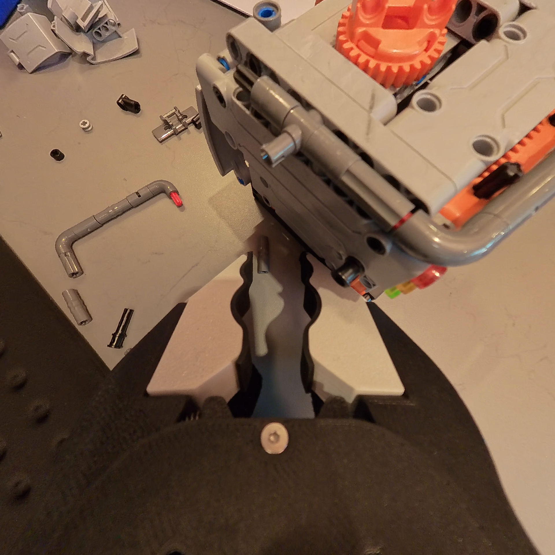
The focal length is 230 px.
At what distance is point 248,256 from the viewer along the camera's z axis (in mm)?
124

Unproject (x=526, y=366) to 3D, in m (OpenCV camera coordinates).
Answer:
(0.145, 0.052, 0.136)

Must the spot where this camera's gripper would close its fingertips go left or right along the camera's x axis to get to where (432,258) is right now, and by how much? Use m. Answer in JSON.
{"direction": "right", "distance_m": 0.032}

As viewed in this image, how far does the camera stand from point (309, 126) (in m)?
0.05

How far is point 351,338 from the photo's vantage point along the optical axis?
78 mm

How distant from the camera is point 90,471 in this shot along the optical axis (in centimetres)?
4.7

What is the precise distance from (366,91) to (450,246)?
0.135 feet

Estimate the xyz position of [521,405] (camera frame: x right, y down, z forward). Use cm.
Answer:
(13.7, 7.2, 13.1)

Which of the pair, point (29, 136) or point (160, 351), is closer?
point (160, 351)

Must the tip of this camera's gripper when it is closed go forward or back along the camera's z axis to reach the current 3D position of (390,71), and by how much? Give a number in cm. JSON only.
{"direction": "back", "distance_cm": 9.1}

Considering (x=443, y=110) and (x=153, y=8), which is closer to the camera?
(x=443, y=110)

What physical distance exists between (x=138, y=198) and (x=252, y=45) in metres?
0.14

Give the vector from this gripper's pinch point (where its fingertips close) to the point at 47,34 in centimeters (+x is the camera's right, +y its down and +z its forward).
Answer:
(-18.6, -18.2, 3.6)

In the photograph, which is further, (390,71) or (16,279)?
(16,279)

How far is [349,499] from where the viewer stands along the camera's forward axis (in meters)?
0.04

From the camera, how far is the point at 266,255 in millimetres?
154

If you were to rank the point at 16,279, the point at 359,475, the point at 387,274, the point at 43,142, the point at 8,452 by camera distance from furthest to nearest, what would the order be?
the point at 43,142 → the point at 16,279 → the point at 8,452 → the point at 387,274 → the point at 359,475

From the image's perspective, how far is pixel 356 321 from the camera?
0.277 feet

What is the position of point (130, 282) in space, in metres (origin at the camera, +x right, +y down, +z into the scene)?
(-0.097, 0.004, 0.153)

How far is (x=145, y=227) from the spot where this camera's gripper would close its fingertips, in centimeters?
9.6

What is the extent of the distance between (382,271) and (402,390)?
0.03m

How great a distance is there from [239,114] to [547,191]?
0.08 meters

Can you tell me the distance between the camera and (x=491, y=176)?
5.3cm

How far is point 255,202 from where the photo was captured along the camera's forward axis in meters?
0.17

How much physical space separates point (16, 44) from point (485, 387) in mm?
418

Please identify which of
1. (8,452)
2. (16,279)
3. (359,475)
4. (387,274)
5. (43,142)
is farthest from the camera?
(43,142)
